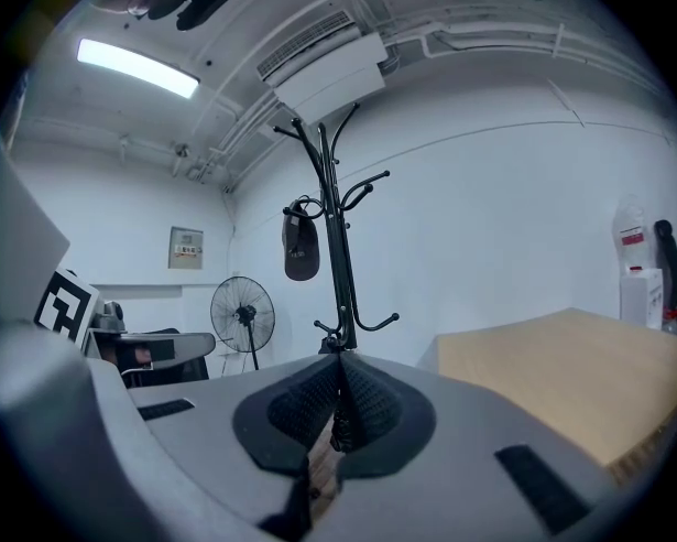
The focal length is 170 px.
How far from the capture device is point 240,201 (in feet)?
8.009

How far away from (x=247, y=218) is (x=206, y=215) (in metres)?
0.723

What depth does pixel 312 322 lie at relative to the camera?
1551 millimetres

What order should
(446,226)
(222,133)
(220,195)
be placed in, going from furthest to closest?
(220,195)
(222,133)
(446,226)

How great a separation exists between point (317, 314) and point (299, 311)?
0.744 ft

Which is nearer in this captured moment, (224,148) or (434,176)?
(434,176)

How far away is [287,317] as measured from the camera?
1.726 meters

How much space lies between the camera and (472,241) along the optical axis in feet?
2.964

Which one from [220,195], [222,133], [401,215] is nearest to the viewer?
[401,215]

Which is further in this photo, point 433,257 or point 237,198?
point 237,198

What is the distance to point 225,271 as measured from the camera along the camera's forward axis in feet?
7.576

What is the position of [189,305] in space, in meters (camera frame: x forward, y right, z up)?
(1.793, -2.012, -0.466)

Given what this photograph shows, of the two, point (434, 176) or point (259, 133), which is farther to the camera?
point (259, 133)

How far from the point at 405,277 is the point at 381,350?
58.9 centimetres

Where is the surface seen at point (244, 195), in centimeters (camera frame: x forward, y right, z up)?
(237.8, -152.3, 123.2)

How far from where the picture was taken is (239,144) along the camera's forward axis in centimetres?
178.6

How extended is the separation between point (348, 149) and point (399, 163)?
57.8 cm

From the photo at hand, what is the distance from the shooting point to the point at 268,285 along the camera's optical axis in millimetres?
1909

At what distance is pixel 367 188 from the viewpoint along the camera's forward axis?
14.66 inches

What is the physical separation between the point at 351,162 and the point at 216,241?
2282 millimetres

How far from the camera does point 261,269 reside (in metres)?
1.993

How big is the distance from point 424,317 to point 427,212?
74.1cm

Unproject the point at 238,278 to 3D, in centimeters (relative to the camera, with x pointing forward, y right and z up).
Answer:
(166.9, -109.9, -7.7)
